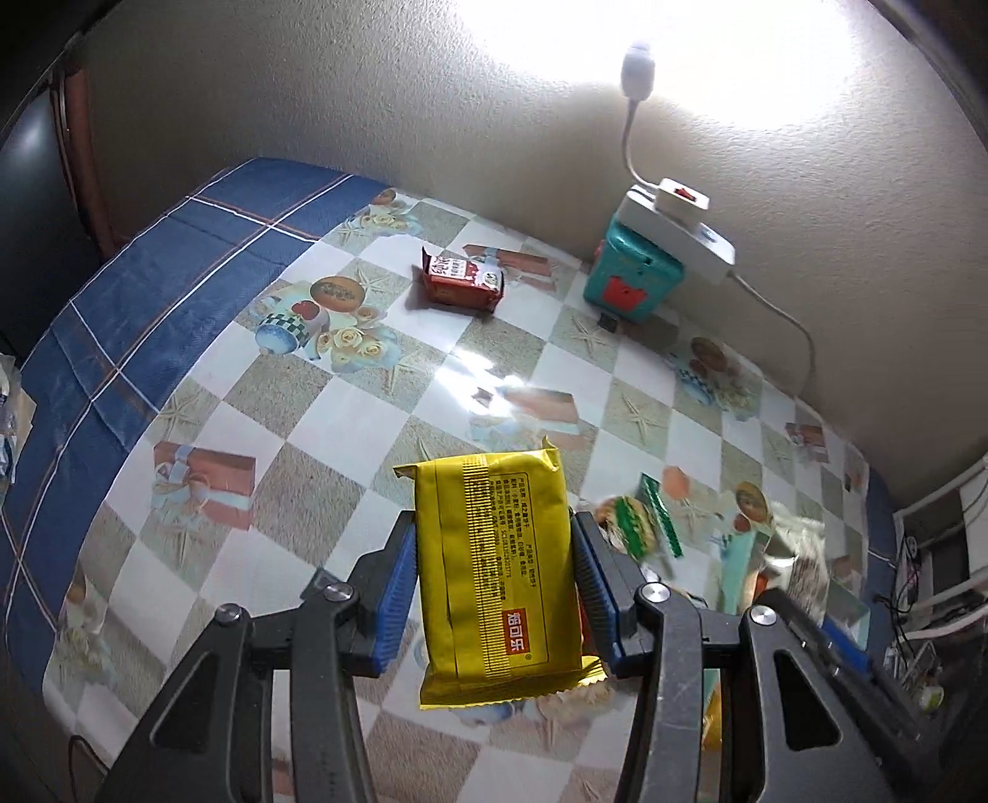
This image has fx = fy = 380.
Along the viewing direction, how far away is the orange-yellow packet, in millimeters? 109 mm
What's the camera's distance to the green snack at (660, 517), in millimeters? 255 mm
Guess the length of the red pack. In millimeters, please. 68 mm
